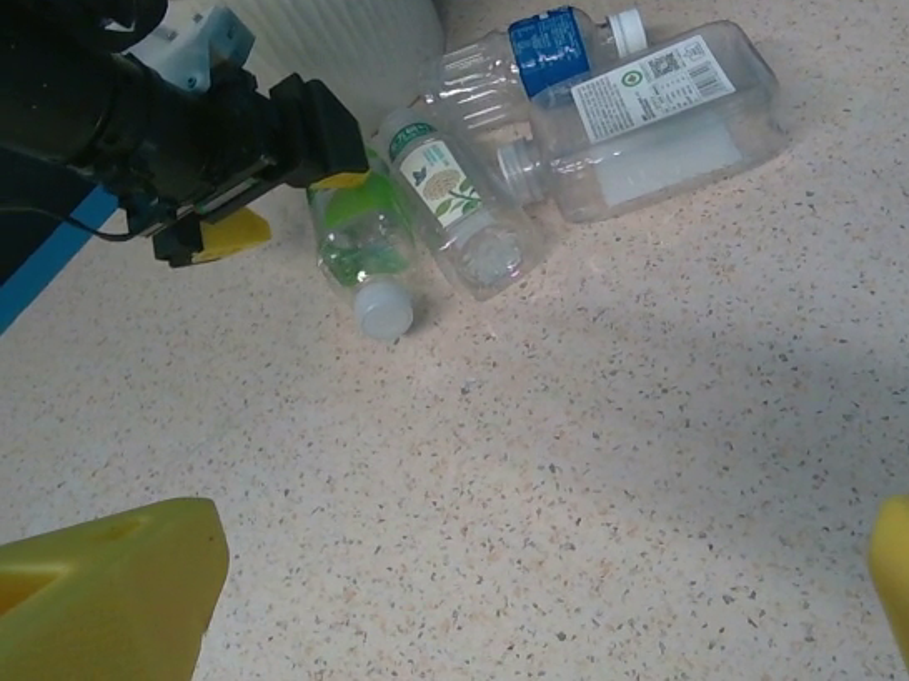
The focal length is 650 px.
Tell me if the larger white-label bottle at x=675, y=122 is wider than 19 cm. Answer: No
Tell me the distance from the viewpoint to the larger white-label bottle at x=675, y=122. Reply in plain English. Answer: 35.6 cm or so.
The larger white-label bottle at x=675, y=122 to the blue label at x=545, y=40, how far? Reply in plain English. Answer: It's about 12.8 cm.
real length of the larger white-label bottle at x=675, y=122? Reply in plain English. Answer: About 16.0 cm, I think.
